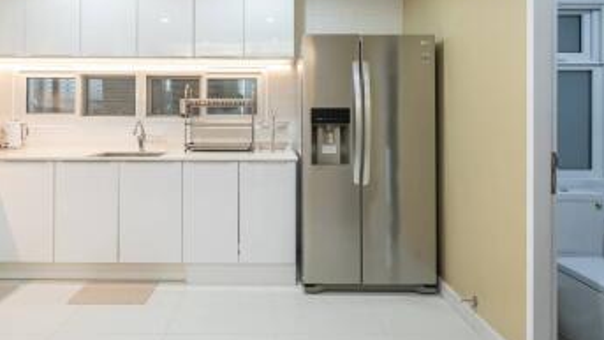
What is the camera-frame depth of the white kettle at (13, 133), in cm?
359.0
